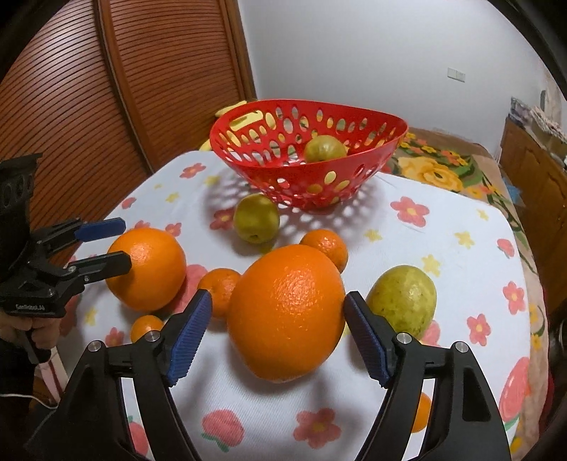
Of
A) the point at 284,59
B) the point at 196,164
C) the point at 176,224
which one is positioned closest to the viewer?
the point at 176,224

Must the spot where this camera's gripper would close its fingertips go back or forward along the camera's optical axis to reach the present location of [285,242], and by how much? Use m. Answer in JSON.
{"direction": "forward", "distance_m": 0.106}

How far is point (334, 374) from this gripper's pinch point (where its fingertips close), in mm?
82

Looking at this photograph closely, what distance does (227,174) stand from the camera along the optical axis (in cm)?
35.4

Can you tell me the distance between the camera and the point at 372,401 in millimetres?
115

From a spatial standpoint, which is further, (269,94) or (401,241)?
(269,94)

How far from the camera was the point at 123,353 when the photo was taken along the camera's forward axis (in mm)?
62

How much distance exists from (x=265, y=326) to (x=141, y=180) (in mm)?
908

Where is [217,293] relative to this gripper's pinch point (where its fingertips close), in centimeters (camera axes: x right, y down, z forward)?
(-4.7, 0.8, 2.9)

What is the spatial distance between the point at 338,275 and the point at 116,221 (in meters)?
0.217

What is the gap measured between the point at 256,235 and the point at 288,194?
0.053 m

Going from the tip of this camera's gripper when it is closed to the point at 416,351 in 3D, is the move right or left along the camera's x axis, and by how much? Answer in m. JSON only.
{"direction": "right", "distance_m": 0.052}

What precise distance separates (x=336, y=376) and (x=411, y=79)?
2.105 metres

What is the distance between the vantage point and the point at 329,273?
12.5cm

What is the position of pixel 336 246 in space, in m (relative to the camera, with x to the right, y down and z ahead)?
(0.048, 0.010, 0.172)

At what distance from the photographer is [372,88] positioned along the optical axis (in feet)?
4.864

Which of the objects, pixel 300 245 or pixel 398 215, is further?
pixel 398 215

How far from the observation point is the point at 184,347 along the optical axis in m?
0.076

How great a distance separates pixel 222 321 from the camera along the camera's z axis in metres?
0.181

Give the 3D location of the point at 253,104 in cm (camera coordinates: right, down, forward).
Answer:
(-3.9, -20.7, 30.4)

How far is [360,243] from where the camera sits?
21.9 cm

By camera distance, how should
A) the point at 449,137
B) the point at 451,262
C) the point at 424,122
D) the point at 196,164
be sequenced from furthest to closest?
the point at 424,122, the point at 449,137, the point at 196,164, the point at 451,262

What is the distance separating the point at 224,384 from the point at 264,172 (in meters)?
0.180

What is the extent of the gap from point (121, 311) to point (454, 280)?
367 millimetres

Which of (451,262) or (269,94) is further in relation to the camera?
(269,94)

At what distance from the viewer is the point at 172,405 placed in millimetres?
45

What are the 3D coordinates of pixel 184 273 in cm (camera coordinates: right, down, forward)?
(-9.0, 3.8, 19.7)
